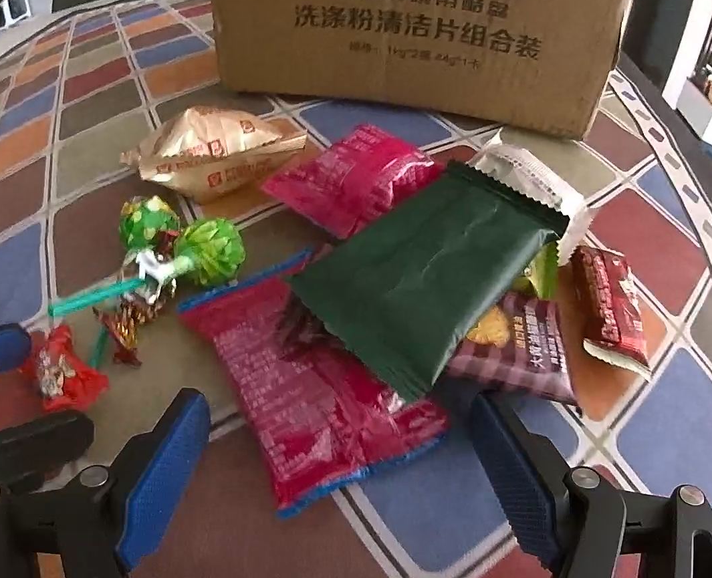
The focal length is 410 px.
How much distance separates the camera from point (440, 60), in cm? 19.5
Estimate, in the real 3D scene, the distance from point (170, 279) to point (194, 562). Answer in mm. 91
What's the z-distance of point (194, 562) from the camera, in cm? 8.7
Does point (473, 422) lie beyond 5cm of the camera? yes
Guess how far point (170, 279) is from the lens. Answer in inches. 5.1
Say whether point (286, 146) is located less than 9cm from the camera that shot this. no
